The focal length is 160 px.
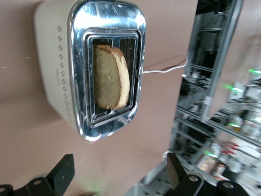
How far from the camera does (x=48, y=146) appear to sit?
440 mm

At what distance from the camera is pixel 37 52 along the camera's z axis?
336 mm

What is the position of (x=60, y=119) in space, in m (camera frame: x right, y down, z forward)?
(-0.197, 0.058, 0.433)

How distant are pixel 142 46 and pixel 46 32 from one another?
0.564 feet

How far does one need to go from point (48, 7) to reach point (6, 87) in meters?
0.188

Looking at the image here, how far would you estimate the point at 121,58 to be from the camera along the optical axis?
23.2 cm

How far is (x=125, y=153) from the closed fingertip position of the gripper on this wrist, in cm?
59.6

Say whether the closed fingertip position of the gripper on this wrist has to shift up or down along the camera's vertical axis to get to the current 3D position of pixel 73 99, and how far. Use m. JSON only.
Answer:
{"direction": "up", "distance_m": 0.058}

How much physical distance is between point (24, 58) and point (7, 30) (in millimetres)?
56

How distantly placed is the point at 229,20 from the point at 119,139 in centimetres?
115.4

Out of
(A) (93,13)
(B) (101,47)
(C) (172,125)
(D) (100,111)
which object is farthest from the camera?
(C) (172,125)

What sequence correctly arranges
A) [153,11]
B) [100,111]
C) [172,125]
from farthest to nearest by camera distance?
1. [172,125]
2. [153,11]
3. [100,111]

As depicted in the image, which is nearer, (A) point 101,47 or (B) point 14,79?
(A) point 101,47

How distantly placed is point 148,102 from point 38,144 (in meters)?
0.446

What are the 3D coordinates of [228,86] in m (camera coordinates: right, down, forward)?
(1.015, -0.124, 1.638)

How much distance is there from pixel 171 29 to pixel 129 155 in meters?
0.590

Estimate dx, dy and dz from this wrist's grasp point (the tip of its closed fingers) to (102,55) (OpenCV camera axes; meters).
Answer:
(-0.033, -0.126, 0.075)

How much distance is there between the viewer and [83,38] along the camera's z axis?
0.215 m

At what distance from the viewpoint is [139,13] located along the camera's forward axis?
0.874ft

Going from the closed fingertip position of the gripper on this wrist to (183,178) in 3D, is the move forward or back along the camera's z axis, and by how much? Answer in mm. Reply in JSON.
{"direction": "back", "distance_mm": 56}

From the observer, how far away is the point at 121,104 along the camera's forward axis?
0.252 m

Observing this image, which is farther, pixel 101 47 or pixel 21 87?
pixel 21 87

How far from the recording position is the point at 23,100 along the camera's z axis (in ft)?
1.161

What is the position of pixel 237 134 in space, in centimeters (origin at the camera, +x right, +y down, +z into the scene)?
(95.9, 32.7, 140.8)

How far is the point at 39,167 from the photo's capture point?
1.451 feet

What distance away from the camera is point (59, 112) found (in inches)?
12.97

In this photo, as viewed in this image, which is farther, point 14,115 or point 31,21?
point 14,115
